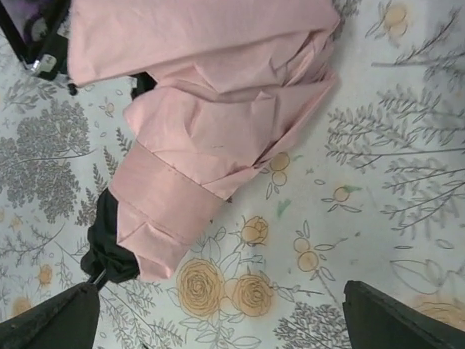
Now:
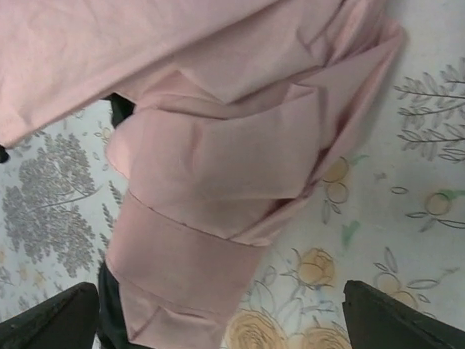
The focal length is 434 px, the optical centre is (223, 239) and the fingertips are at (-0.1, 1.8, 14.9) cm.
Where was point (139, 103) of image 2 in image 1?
[160, 82]
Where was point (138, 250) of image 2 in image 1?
[138, 179]
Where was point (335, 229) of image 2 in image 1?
[273, 204]
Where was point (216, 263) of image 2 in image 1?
[189, 199]
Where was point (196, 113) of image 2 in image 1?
[199, 95]
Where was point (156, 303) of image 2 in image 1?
[143, 219]
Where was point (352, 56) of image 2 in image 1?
[301, 84]
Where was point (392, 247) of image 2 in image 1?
[309, 220]
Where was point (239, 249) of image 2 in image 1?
[206, 193]
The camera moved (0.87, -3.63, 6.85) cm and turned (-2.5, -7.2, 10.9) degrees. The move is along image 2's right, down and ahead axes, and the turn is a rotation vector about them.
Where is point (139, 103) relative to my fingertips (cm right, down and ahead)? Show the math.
In image 1: (160, 82)
Lens distortion: small
Corrected for the turn = (160, 82) rotated by (2.5, 7.2, -10.9) degrees = (184, 73)
Disparity in x = 184 − 139 = 45 px
Pixels from centre = 184 − 223 = -39 px
Depth = (focal length × move right − pixels from centre × move ahead) ÷ disparity = (434 × 0.87 − (-39) × 6.85) ÷ 45 = (377.58 − (-267.15)) ÷ 45 = 644.73 ÷ 45 = 14.3 cm
Right of the camera = (x − centre x) × depth ÷ focal length = (139 − 223) × 14.3 ÷ 434 = -2.8 cm
Down from the camera = (y − centre y) × depth ÷ focal length = (103 − 239) × 14.3 ÷ 434 = -4.5 cm
Offset = (right, down, depth) − fingertips = (-2.8, -4.5, 14.3) − (-0.1, 1.8, 14.9) = (-2.7, -6.3, -0.6) cm
If I closed now, would that point be between the fingertips? no
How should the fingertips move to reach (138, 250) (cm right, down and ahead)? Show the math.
In image 1: (138, 179)
Lens distortion: small
Corrected for the turn = (138, 179) rotated by (2.5, 7.2, -10.9) degrees = (181, 173)
Disparity in y = 173 − 250 = -77 px
Pixels from centre = 173 − 239 = -66 px
Depth = (focal length × move down − pixels from centre × move ahead) ÷ disparity = (434 × (-3.63) − (-66) × 6.85) ÷ (-77) = (-1575.42 − (-452.1)) ÷ (-77) = -1123.32 ÷ (-77) = 14.6 cm
Right of the camera = (x − centre x) × depth ÷ focal length = (138 − 223) × 14.6 ÷ 434 = -2.9 cm
Down from the camera = (y − centre y) × depth ÷ focal length = (250 − 239) × 14.6 ÷ 434 = 0.4 cm
Offset = (right, down, depth) − fingertips = (-2.9, 0.4, 14.6) − (-0.1, 1.8, 14.9) = (-2.8, -1.4, -0.3) cm
If I closed now, would that point be between the fingertips? maybe
